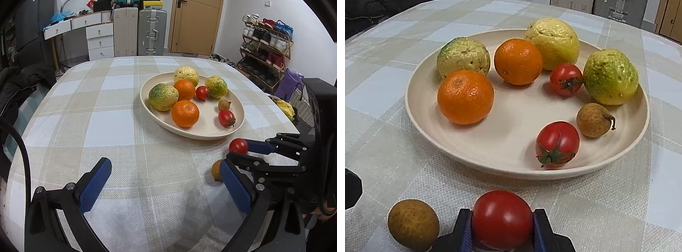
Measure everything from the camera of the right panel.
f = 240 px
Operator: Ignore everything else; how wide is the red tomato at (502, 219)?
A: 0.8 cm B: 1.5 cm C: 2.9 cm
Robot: C: 2.9 cm
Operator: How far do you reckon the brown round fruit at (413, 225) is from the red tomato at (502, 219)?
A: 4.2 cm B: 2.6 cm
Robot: A: 4.2 cm
